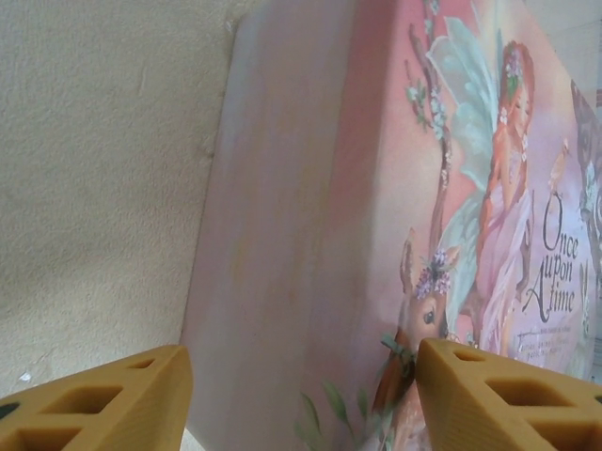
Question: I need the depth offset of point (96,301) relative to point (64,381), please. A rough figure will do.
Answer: 51 mm

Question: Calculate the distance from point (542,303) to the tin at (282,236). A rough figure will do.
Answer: 134 mm

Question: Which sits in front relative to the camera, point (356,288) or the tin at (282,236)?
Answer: Point (356,288)

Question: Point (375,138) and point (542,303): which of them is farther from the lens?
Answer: Point (542,303)

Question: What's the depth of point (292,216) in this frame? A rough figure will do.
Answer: 100 mm

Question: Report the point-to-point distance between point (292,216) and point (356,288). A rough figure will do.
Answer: 29 mm

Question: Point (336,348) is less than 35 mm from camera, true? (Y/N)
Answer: N

